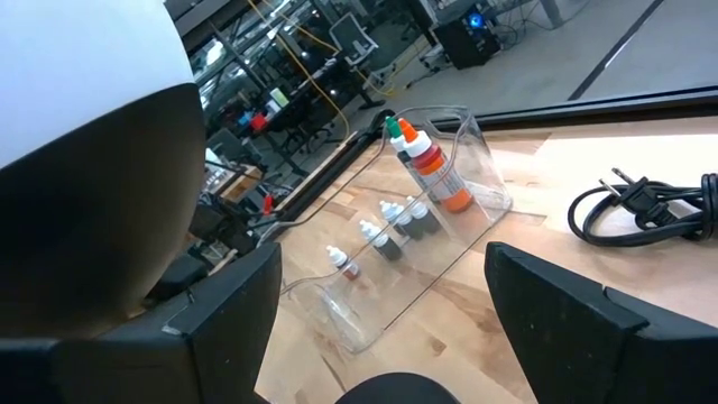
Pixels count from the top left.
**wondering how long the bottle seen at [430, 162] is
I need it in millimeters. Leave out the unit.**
114

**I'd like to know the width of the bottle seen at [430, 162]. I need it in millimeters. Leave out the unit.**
32

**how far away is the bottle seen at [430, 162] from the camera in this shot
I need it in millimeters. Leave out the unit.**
380

